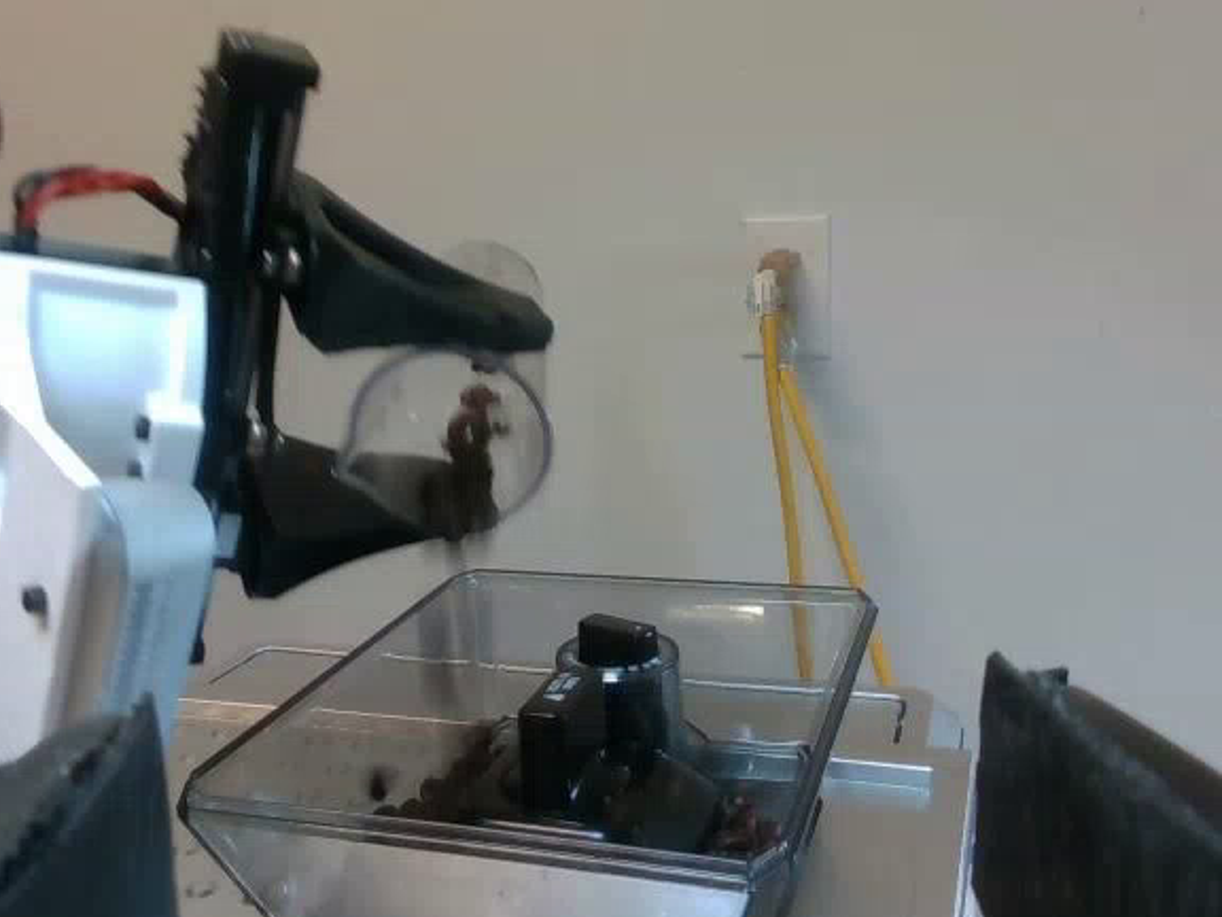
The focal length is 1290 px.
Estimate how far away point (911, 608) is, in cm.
113.0
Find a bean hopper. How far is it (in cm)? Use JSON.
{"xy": [554, 780], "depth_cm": 31.8}
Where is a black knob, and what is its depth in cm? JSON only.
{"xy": [612, 642], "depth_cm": 33.8}
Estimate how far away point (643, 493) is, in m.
1.182
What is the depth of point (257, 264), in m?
0.307
